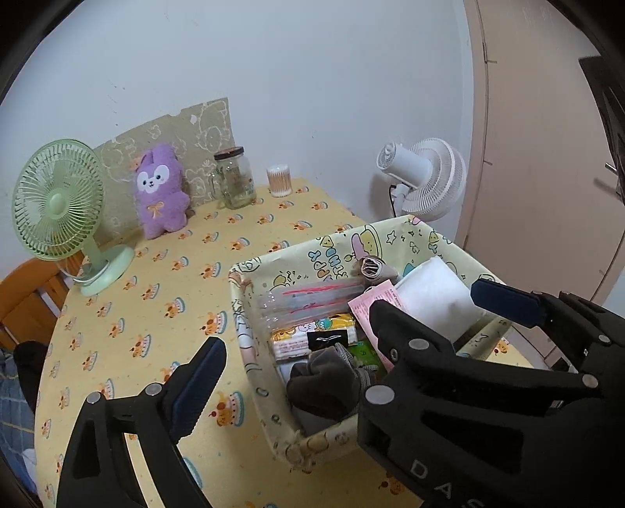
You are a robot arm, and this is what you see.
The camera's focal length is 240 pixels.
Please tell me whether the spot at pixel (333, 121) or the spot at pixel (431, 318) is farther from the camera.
The farther one is the spot at pixel (333, 121).
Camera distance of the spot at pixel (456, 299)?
Its depth is about 0.172 m.
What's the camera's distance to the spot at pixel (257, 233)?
About 0.430 m from the camera.
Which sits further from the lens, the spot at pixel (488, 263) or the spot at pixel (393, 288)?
The spot at pixel (488, 263) is further.
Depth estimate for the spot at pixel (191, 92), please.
The spot at pixel (191, 92) sits about 0.411 m away.
